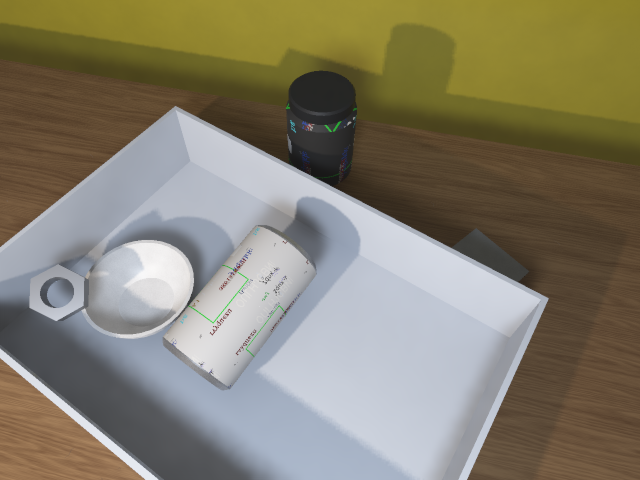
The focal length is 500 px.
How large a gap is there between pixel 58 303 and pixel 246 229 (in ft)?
0.598

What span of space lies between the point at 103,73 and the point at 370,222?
0.668 metres

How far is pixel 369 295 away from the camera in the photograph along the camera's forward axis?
458 millimetres

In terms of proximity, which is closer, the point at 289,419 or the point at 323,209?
the point at 289,419

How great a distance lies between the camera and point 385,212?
51.6 centimetres

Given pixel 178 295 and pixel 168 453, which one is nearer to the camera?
pixel 168 453

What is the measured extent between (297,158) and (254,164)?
0.049 m

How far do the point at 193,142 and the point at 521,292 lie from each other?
34.5cm

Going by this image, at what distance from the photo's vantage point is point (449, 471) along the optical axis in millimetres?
358

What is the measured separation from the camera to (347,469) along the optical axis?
0.375 meters

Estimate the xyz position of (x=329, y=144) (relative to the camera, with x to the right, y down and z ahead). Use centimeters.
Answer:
(0.9, -9.1, 47.5)

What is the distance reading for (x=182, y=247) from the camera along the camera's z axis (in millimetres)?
484

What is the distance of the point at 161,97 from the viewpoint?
610 mm

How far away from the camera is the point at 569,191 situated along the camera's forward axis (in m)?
0.536

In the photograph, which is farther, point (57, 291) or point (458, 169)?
point (458, 169)

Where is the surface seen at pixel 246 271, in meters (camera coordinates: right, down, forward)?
(-0.056, 0.024, 0.379)

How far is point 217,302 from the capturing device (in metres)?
0.371
